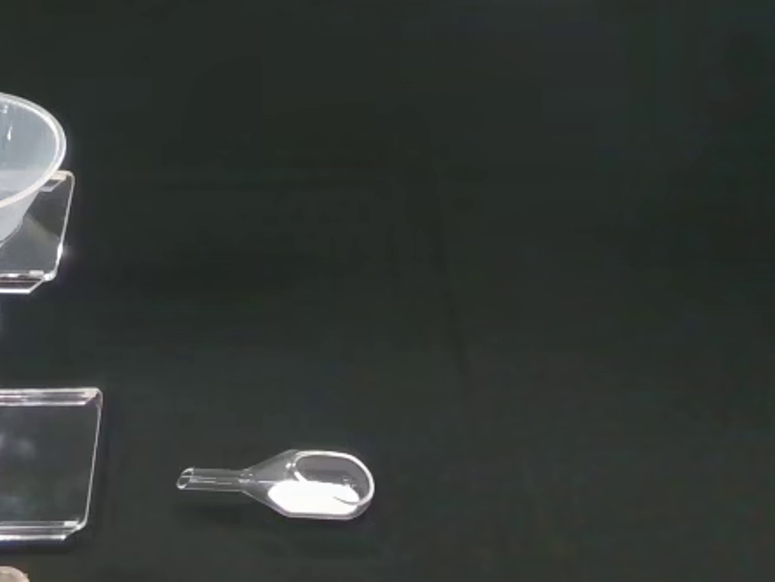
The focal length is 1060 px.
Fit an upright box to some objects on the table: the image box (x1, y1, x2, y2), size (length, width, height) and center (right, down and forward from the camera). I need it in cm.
- clear glass weighing scoop: [178, 450, 374, 519], [10.3, 2.8, 1.8], [-6.1, 10.6, 58.6] cm

